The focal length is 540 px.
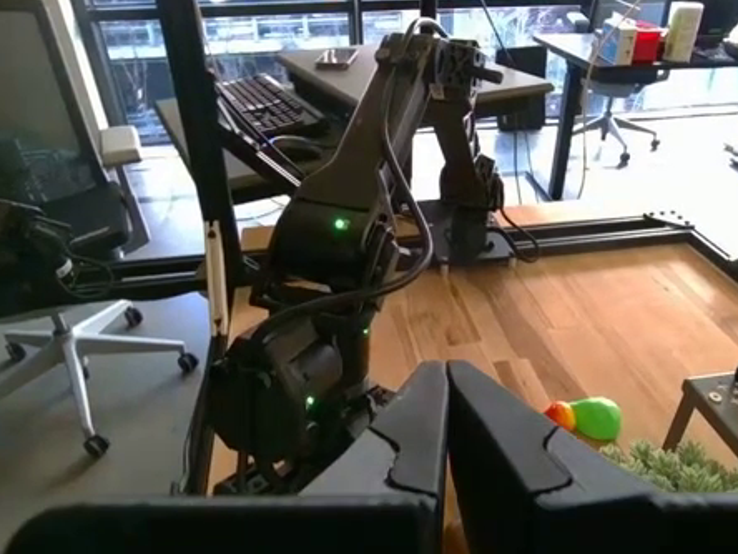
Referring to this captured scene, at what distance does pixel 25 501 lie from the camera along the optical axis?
147.3 centimetres

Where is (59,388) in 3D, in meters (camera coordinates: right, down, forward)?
(-1.031, 0.372, 1.840)

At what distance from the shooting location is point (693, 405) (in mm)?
399

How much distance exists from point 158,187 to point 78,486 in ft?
6.771

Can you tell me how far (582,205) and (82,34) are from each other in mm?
3507

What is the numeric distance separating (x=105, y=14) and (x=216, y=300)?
3413 millimetres

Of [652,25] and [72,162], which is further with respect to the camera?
[652,25]

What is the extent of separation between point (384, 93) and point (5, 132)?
1.647 metres

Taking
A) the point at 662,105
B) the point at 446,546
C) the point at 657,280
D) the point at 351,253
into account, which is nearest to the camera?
the point at 351,253

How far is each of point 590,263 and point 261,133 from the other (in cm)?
66.9

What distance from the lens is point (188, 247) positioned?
2.591 metres

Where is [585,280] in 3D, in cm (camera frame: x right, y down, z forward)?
(31.9, 0.5, 77.3)

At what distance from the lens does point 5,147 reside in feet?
5.408

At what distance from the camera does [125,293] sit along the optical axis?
0.791 meters

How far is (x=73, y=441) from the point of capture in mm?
1642

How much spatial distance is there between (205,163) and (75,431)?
134.9 cm

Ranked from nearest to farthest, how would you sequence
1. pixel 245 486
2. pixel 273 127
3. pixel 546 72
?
pixel 245 486, pixel 273 127, pixel 546 72

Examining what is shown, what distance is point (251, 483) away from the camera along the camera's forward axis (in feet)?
1.211

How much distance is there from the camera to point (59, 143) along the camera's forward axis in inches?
64.99

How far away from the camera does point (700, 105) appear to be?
3933mm

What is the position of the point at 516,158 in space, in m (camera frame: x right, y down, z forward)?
(0.905, -0.723, 3.261)

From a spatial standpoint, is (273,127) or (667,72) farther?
(667,72)

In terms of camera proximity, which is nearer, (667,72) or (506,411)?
(506,411)
